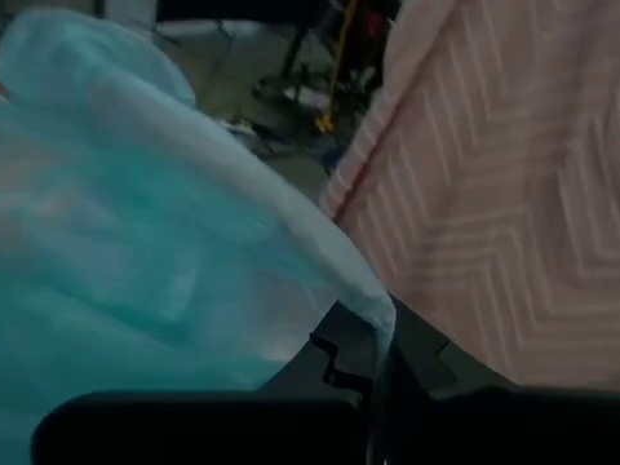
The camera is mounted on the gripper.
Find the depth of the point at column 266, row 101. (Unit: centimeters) Roughly 278.8 centimeters.
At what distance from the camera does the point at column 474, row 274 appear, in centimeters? Estimated at 98.9 centimeters.
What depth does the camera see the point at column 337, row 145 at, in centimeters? It's roughly 255.6 centimeters from the lens.
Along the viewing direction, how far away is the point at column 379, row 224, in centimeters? 104.5 centimeters.
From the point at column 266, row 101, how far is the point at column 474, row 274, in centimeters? Estimated: 215.4 centimeters.
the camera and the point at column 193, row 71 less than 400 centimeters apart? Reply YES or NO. YES
